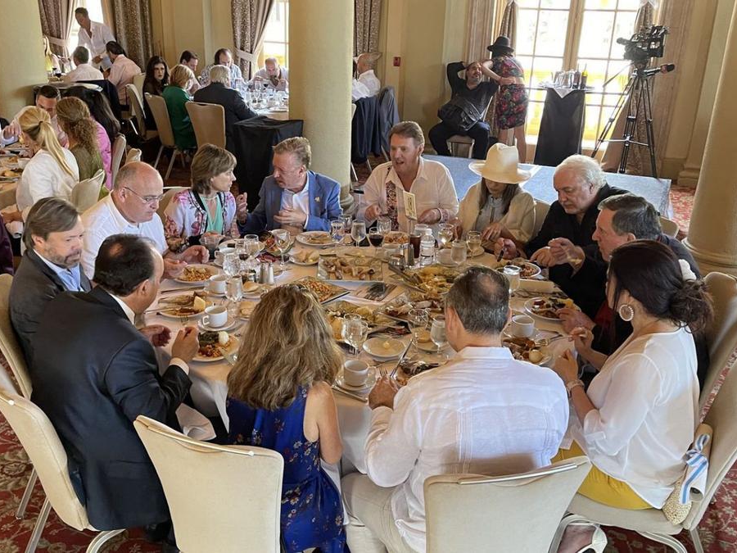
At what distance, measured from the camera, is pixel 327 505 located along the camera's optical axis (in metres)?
2.17

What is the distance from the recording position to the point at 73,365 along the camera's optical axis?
2.00 m

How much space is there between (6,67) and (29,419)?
5.77 m

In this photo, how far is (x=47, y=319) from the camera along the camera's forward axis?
2097mm

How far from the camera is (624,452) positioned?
212 cm

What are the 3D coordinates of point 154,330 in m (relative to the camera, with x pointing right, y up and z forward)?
(-0.77, -0.19, 2.54)

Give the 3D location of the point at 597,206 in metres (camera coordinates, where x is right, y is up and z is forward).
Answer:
(1.12, 0.34, 3.51)

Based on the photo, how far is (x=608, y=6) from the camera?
29.1 ft

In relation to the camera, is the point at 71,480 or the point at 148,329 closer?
the point at 71,480

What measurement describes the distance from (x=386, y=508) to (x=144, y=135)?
786 centimetres

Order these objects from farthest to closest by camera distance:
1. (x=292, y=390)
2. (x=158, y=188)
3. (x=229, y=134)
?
(x=229, y=134), (x=158, y=188), (x=292, y=390)

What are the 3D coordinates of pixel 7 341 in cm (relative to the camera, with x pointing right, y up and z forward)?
(-127, -23, 247)

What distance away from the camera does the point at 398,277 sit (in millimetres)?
3205

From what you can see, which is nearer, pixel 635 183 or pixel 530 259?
pixel 530 259

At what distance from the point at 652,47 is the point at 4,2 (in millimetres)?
6467

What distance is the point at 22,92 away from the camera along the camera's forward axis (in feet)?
21.8

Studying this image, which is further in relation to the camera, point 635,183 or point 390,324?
point 635,183

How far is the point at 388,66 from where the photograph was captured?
9.89 meters

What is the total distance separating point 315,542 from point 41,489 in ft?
4.83

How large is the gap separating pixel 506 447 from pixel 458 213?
2.48 m

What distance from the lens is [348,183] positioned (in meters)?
5.38

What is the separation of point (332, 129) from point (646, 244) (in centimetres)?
330

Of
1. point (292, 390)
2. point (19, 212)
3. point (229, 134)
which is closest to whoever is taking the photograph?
point (292, 390)
